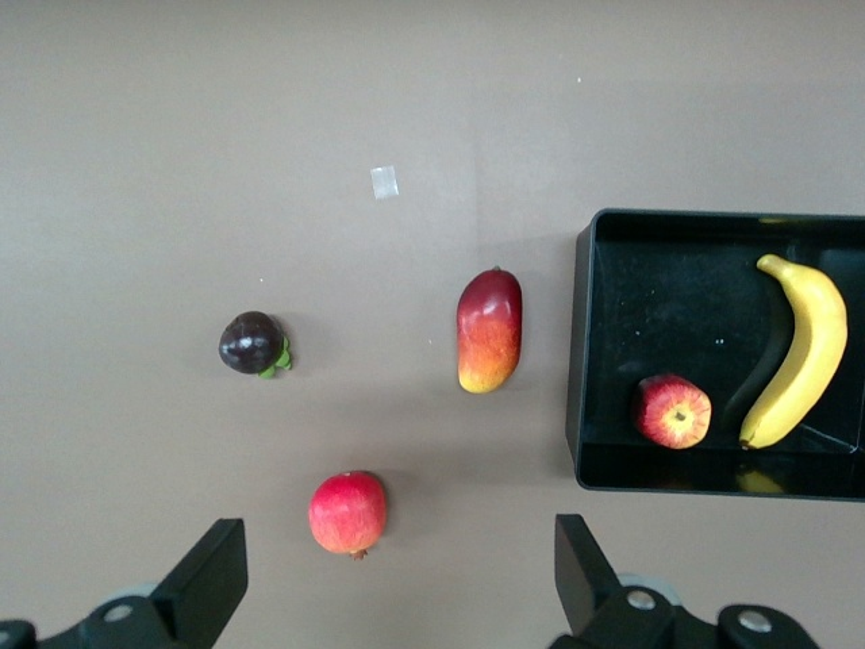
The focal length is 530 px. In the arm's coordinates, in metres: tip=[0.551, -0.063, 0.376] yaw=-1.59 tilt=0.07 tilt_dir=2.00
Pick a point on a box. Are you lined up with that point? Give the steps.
Box: pixel (673, 298)
Where the gripper would land: (449, 347)
Gap right in the picture ≈ 0.227 m
Gap up in the picture ≈ 0.046 m
Picture right, in the arm's axes = (cos(yaw), sin(yaw)) = (cos(-1.59), sin(-1.59)) = (-0.019, -1.000)
Picture up, in the arm's axes = (-sin(yaw), cos(yaw)) = (1.000, -0.019)
Move = gap right × picture right + gap up × picture up = 0.227 × (-0.019, -1.000) + 0.046 × (1.000, -0.019) = (0.042, -0.228) m
Target = tip + move = (0.551, -0.063) + (0.042, -0.228) = (0.593, -0.291) m
Length of the move = √(0.042² + (-0.228)²) = 0.232 m
Lined up (within 0.02 m)? 0.232 ≥ 0.02, so no
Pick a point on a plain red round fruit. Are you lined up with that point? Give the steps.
Plain red round fruit: pixel (346, 506)
Where the gripper would land: (449, 347)
Gap right in the picture ≈ -0.100 m
Gap up in the picture ≈ -0.145 m
Picture right, in the arm's axes = (cos(yaw), sin(yaw)) = (cos(-1.59), sin(-1.59)) = (-0.019, -1.000)
Picture up, in the arm's axes = (-sin(yaw), cos(yaw)) = (1.000, -0.019)
Move = gap right × picture right + gap up × picture up = -0.100 × (-0.019, -1.000) + (-0.145) × (1.000, -0.019) = (-0.143, 0.103) m
Target = tip + move = (0.551, -0.063) + (-0.143, 0.103) = (0.408, 0.040) m
Length of the move = √((-0.143)² + 0.103²) = 0.176 m
Lined up (within 0.02 m)? 0.176 ≥ 0.02, so no
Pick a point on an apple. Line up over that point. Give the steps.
Apple: pixel (671, 411)
Where the gripper would land: (449, 347)
Gap right in the picture ≈ 0.203 m
Gap up in the picture ≈ -0.053 m
Picture right, in the arm's axes = (cos(yaw), sin(yaw)) = (cos(-1.59), sin(-1.59)) = (-0.019, -1.000)
Picture up, in the arm's axes = (-sin(yaw), cos(yaw)) = (1.000, -0.019)
Move = gap right × picture right + gap up × picture up = 0.203 × (-0.019, -1.000) + (-0.053) × (1.000, -0.019) = (-0.057, -0.202) m
Target = tip + move = (0.551, -0.063) + (-0.057, -0.202) = (0.494, -0.265) m
Length of the move = √((-0.057)² + (-0.202)²) = 0.210 m
Lined up before moving (within 0.02 m)? 0.210 ≥ 0.02, so no
